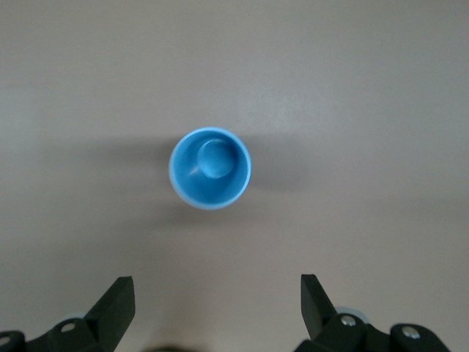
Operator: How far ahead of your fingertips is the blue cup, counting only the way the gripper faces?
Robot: Roughly 9.6 in ahead of the tips.
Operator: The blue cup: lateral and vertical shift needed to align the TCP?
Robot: Approximately 0.9 in to the left and 2.2 in up.
